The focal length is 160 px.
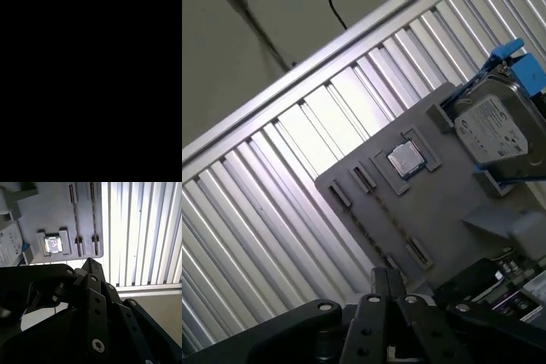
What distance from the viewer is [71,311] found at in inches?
3.37

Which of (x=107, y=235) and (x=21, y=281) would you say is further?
(x=107, y=235)

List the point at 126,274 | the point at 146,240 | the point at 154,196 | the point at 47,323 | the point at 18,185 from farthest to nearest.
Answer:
the point at 126,274 > the point at 146,240 > the point at 154,196 > the point at 18,185 > the point at 47,323

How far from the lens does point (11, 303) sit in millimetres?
68

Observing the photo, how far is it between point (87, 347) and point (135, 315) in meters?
0.06

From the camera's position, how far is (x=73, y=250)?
1.158ft

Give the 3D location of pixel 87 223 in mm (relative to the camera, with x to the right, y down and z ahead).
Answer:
(-6, -100, 327)

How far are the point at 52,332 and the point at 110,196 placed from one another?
30.0cm

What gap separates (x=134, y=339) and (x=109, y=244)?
30.1 cm

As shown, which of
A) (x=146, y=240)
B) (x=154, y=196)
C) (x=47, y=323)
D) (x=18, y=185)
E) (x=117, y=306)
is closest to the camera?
(x=47, y=323)

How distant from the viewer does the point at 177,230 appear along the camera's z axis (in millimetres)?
345

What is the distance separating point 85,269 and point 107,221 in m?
0.22

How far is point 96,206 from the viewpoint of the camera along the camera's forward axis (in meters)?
0.31

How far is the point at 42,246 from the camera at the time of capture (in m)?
0.34

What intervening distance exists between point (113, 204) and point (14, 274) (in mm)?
282

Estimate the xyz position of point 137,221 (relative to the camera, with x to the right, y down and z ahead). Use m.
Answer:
(0.095, -0.106, 0.334)

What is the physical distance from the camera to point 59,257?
36.3 cm

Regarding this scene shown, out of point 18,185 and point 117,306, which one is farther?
point 18,185

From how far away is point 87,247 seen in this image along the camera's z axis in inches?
13.93

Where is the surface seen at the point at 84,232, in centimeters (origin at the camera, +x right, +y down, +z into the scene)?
(-1.4, -8.5, 33.6)

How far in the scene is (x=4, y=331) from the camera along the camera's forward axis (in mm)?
65

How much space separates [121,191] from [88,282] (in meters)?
0.26

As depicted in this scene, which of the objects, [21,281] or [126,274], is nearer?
[21,281]
